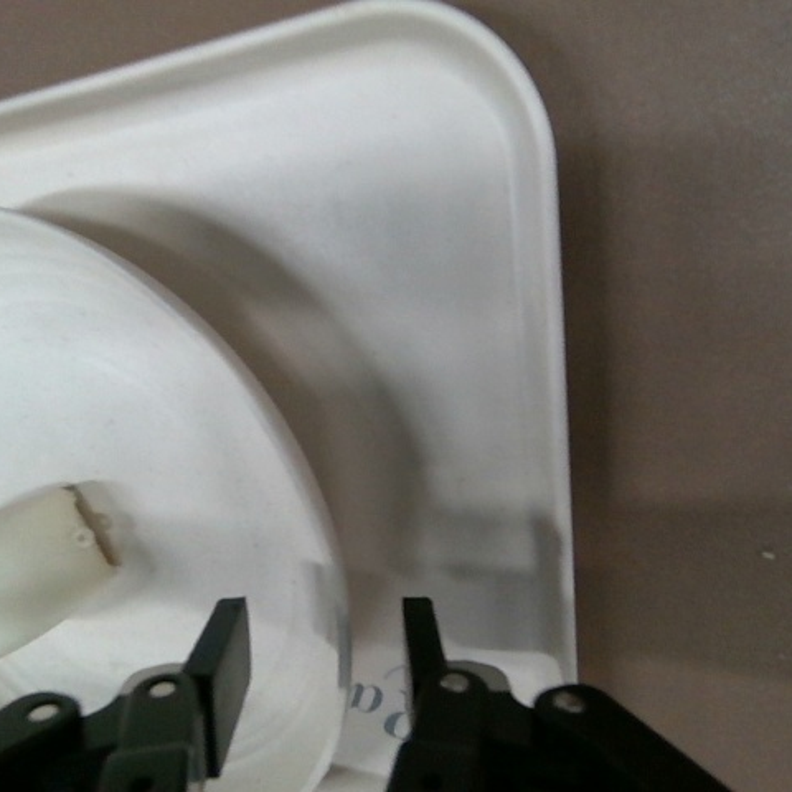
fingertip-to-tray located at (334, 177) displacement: Right: 0 cm / up: 11 cm / back: 1 cm
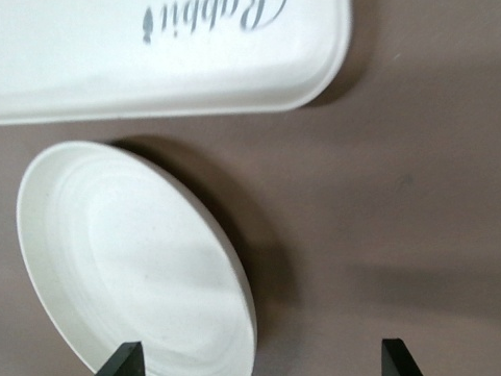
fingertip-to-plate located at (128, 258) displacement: Left: 10 cm / up: 1 cm / forward: 12 cm
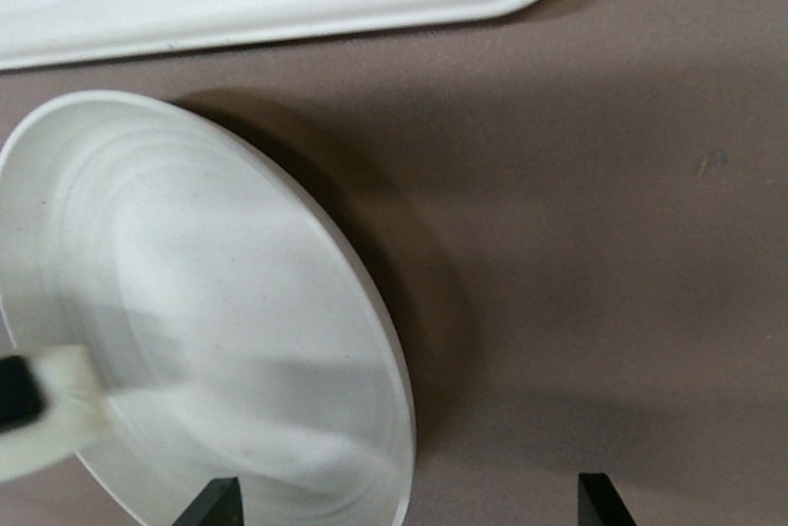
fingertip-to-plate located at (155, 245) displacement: Left: 10 cm / up: 7 cm / forward: 7 cm
